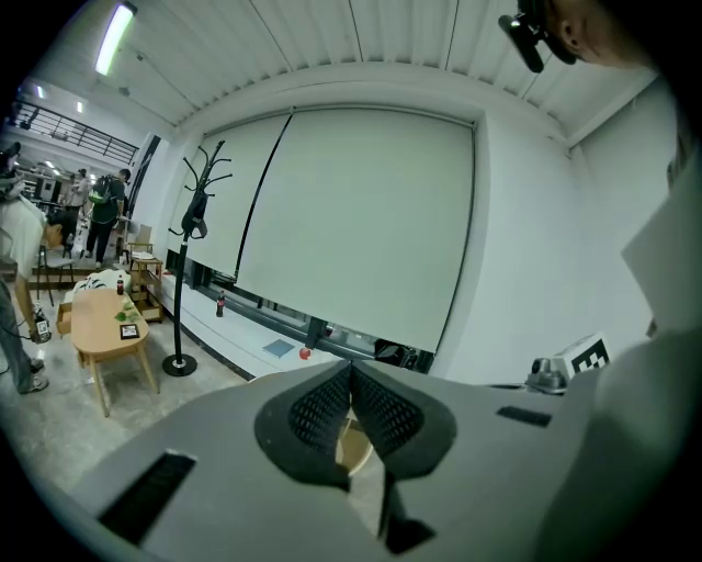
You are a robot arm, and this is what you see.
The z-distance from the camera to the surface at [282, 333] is 136.6 centimeters.
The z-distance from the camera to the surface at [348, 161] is 112.9 centimeters.
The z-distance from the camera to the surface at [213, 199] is 139.2 centimeters.
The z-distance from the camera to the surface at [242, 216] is 131.2 centimeters.
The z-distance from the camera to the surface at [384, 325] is 109.5 centimeters.
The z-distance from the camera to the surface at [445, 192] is 100.9 centimeters.
